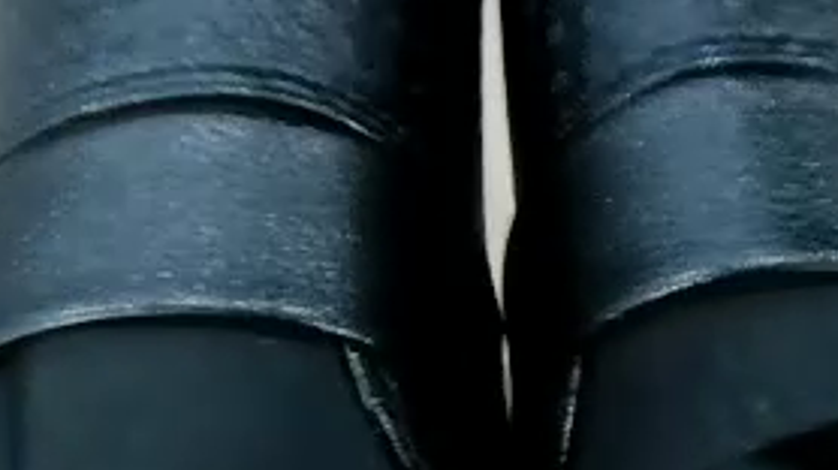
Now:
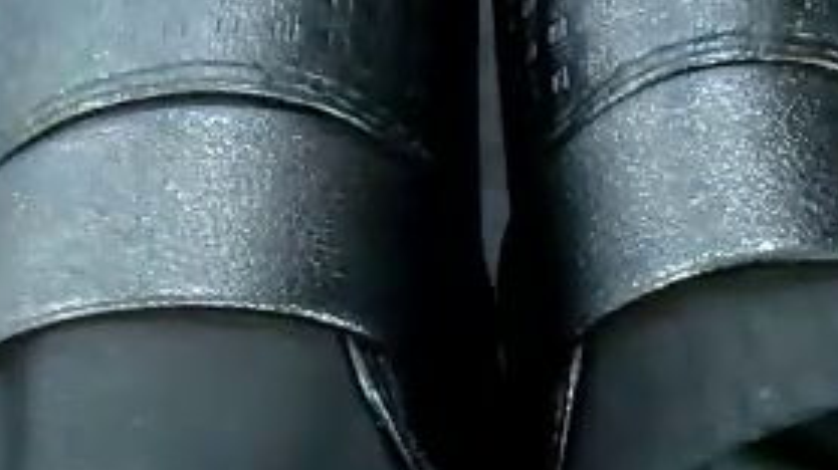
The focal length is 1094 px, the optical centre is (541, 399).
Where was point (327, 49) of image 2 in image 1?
moved
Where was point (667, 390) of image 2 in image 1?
moved
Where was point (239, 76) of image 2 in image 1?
moved
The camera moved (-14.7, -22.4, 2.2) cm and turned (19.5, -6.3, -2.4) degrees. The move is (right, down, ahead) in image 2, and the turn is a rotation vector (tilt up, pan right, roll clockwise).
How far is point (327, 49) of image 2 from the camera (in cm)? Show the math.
In image 1: it moved, so can't triangulate
Estimated depth ≈ 11.9 cm
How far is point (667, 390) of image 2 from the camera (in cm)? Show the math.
In image 1: it moved, so can't triangulate
Estimated depth ≈ 10.8 cm
